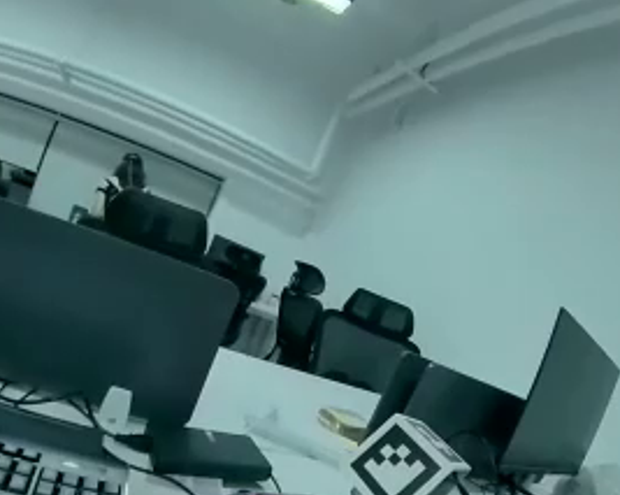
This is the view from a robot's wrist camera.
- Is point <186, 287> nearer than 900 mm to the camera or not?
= yes
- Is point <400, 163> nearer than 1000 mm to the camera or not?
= no
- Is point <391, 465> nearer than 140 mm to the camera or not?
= no
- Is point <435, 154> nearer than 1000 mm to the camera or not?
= no
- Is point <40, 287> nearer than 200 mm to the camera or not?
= no
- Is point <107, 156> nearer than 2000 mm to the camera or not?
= no
